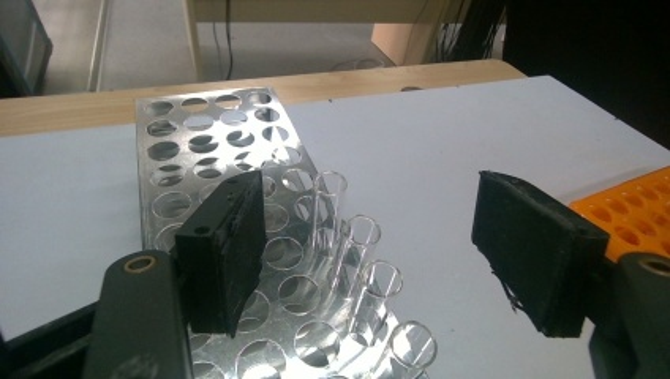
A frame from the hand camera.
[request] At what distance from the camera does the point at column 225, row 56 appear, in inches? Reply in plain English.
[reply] The camera's distance to the point at column 225, row 56 comes out to 67.3 inches.
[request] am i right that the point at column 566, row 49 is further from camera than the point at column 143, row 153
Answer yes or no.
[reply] Yes
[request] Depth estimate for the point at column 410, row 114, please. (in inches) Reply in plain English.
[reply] The camera sees the point at column 410, row 114 at a depth of 16.4 inches.
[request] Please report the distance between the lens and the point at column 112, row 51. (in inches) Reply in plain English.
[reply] In camera coordinates, the point at column 112, row 51 has a depth of 69.3 inches.
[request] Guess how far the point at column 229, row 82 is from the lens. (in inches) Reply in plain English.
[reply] The z-distance from the camera to the point at column 229, row 82 is 17.7 inches.
